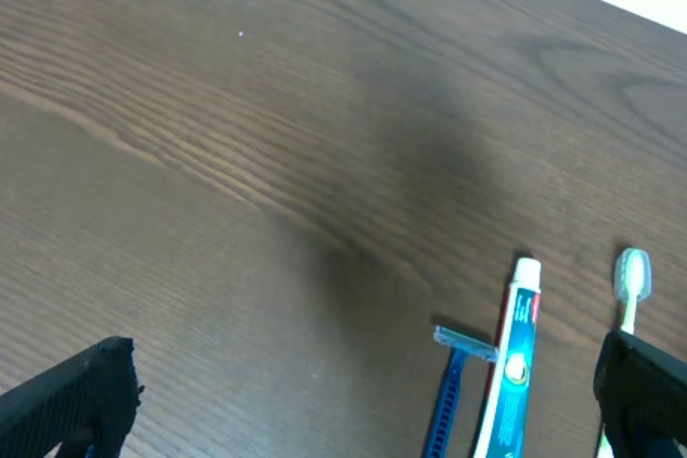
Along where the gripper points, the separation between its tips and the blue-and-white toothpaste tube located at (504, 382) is 0.153 m.
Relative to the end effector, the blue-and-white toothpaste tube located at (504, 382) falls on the right.
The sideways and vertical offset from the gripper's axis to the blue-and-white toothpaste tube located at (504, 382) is 0.095 m right and 0.175 m down.
